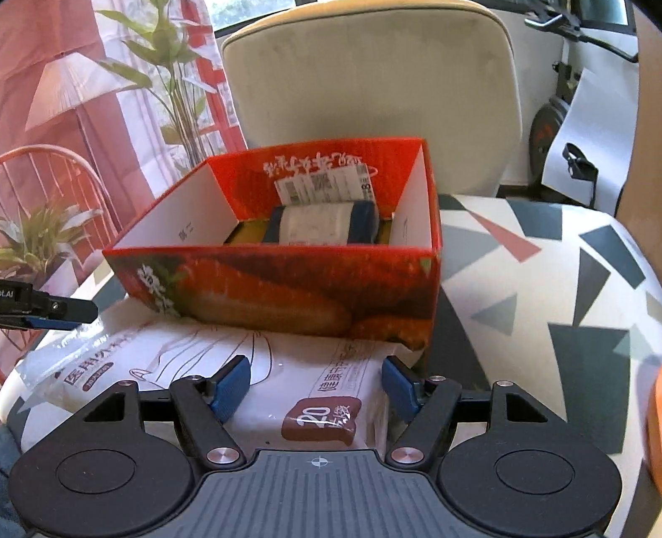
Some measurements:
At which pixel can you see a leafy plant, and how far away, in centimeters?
column 171, row 60, 57.7 centimeters
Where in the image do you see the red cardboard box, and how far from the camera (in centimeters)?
column 288, row 290, 21.6 centimeters
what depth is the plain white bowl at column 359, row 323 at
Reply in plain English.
I don't see a plain white bowl.
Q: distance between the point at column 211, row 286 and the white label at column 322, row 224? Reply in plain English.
~15.9 centimeters
